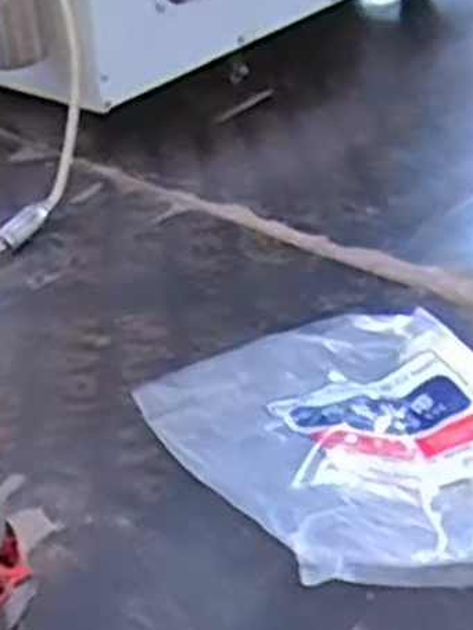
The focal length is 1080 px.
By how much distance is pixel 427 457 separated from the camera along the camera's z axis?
0.578 meters

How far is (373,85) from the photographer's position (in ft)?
3.778

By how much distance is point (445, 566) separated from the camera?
488 millimetres

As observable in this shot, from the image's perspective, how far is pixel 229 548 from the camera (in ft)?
1.847

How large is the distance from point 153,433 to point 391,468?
0.154m

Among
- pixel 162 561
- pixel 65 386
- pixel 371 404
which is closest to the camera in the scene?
pixel 162 561

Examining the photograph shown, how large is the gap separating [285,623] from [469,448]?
142mm

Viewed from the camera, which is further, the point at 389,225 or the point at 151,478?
the point at 389,225

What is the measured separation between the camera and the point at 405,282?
0.770m

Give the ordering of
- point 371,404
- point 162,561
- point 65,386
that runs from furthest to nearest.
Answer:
point 65,386, point 371,404, point 162,561

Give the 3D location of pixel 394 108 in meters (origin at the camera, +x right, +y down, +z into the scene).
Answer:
(0.160, -0.209, 1.080)

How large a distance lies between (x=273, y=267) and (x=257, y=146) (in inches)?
9.29

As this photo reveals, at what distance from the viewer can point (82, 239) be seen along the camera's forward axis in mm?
848

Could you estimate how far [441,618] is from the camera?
20.26 inches

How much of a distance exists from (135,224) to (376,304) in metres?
0.226

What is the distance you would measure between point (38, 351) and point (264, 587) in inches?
10.17

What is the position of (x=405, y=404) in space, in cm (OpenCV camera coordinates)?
(9.8, 5.2, 62.7)

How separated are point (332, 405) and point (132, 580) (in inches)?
5.98

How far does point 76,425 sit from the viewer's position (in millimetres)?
656

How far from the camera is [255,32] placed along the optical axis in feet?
3.568

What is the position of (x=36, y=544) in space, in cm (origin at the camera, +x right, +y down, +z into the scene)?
(-10.4, 11.9, 57.2)

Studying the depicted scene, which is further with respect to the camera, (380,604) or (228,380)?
(228,380)

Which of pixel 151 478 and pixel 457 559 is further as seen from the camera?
pixel 151 478
